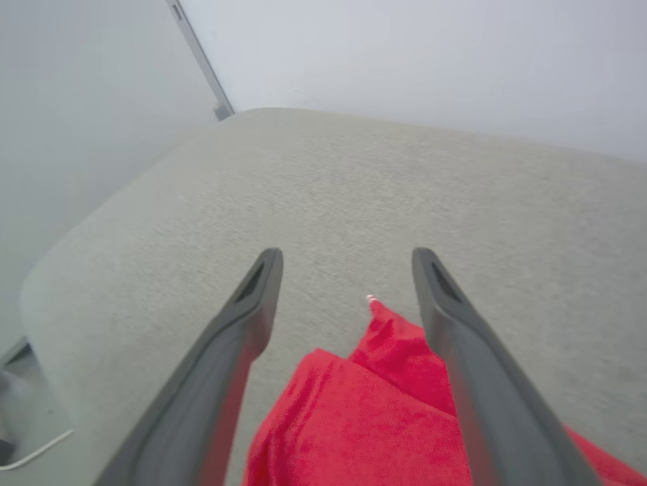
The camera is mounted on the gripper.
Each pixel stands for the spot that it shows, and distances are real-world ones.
The spot at (x=474, y=165) and the spot at (x=100, y=138) sit about 0.895 metres from each other.
The spot at (x=132, y=241) has a depth from the camera of 0.434 metres.
The depth of the spot at (x=474, y=165) exceeds that of the spot at (x=447, y=300) by 0.265 metres.
From the viewpoint of this photo, the spot at (x=273, y=175) is 0.437 metres away.
